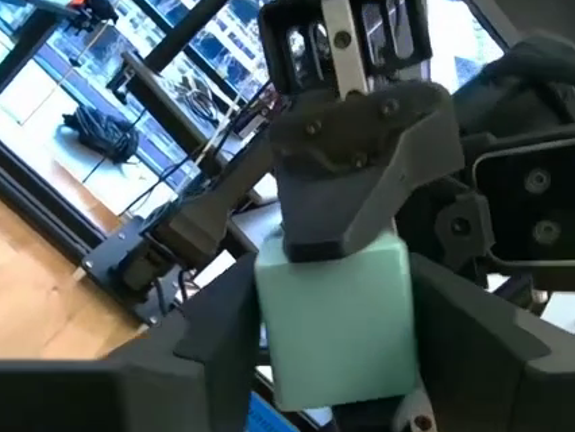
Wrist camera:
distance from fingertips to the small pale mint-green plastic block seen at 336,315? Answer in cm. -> 2.2
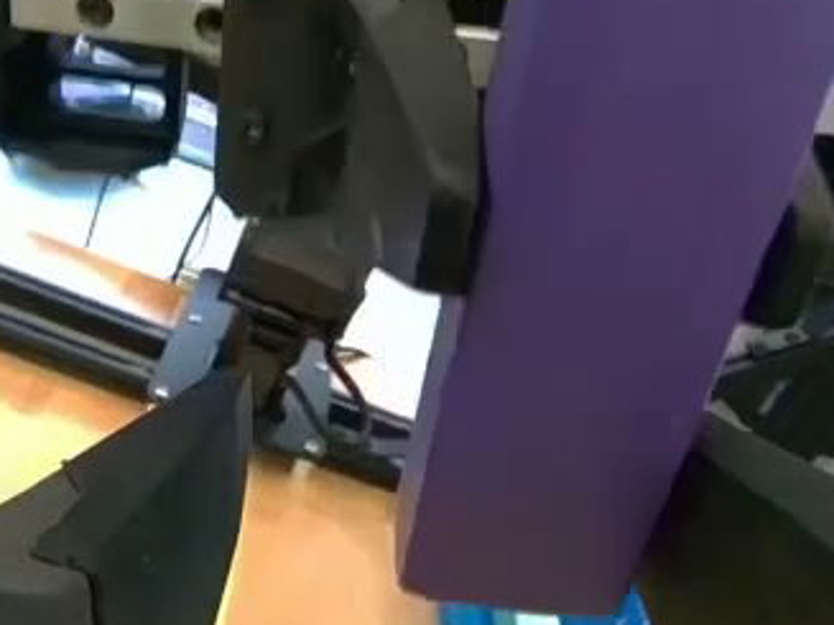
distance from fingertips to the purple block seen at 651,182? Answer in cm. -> 4.7
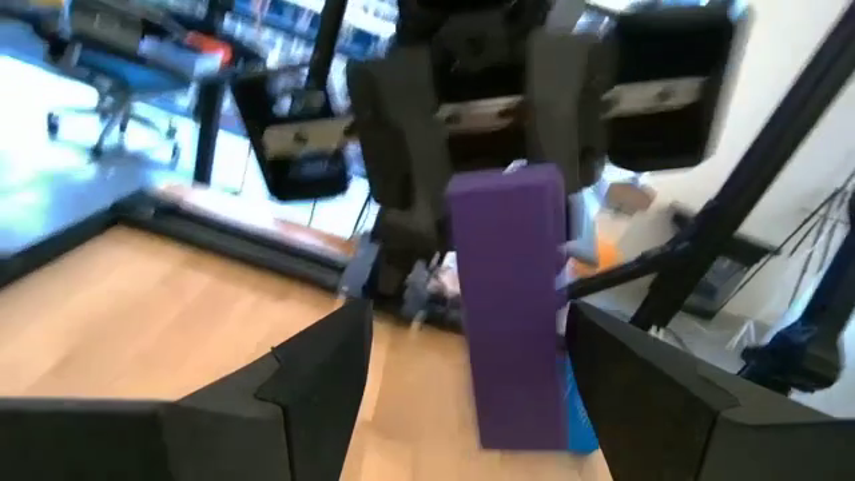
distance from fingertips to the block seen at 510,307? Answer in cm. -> 1.1
